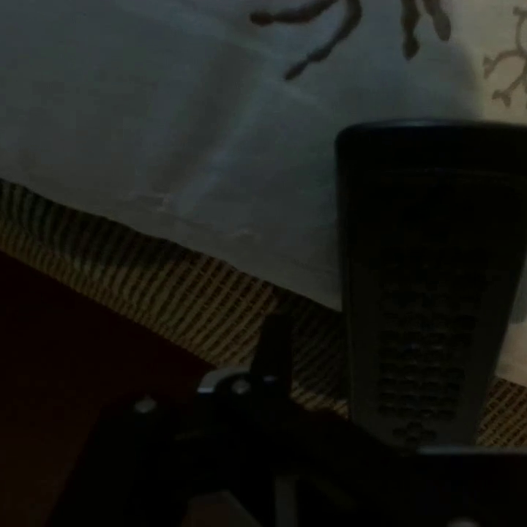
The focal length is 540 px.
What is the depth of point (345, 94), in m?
0.144
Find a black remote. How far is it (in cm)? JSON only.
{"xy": [442, 180], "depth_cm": 13.3}
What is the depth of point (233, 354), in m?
0.267
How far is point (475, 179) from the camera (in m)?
0.131
